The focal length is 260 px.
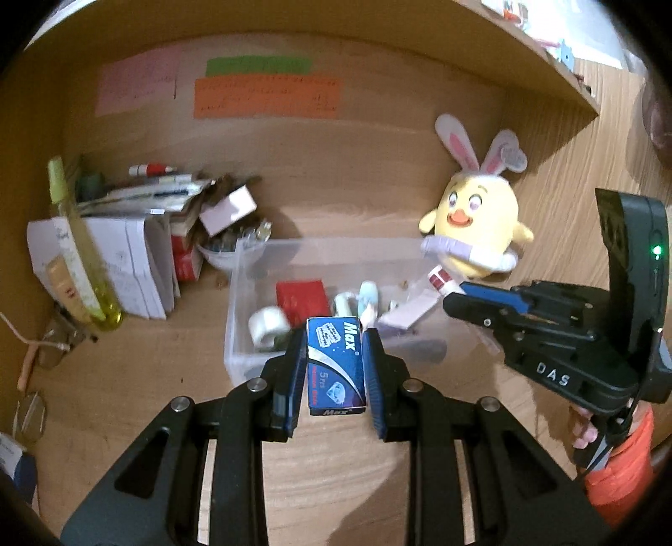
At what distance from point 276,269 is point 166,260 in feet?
0.457

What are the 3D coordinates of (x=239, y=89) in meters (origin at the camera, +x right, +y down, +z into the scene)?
(-0.133, -0.251, 0.271)

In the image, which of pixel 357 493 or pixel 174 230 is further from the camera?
pixel 174 230

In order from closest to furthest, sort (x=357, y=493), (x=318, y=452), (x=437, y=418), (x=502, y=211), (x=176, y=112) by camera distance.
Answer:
(x=437, y=418)
(x=357, y=493)
(x=318, y=452)
(x=176, y=112)
(x=502, y=211)

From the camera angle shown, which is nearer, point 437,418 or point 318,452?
point 437,418

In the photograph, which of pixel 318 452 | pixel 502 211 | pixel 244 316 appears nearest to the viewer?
pixel 318 452

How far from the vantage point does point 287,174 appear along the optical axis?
368 mm

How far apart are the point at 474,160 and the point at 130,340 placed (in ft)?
1.874

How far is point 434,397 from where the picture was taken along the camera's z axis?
7.1 centimetres

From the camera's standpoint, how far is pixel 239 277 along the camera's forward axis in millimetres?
239

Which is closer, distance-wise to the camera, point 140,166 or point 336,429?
point 336,429

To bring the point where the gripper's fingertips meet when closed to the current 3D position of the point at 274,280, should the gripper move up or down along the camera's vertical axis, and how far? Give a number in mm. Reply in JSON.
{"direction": "up", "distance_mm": 24}

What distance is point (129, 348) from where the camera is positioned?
22.0 cm

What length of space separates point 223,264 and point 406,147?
13.23 inches

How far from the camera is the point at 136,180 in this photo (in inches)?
11.15

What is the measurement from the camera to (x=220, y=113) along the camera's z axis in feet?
0.935

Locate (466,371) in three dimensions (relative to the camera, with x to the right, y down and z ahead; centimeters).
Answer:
(15.3, 11.6, 25.9)

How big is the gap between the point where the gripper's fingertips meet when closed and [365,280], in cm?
23.3

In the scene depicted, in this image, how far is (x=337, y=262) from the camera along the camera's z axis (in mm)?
328

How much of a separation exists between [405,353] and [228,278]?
255 mm

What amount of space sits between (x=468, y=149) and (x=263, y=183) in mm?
343

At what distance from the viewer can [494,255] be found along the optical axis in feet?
1.067

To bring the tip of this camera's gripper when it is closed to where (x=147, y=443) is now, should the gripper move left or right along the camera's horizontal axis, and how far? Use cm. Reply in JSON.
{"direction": "left", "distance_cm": 5.4}

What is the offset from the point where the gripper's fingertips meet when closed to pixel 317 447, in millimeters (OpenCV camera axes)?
(-15, 114, 52)

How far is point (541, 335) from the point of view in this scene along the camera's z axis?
4.15 inches

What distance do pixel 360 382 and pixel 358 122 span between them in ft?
1.189

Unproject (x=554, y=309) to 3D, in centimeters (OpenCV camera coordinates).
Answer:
(15.9, 2.7, 13.6)
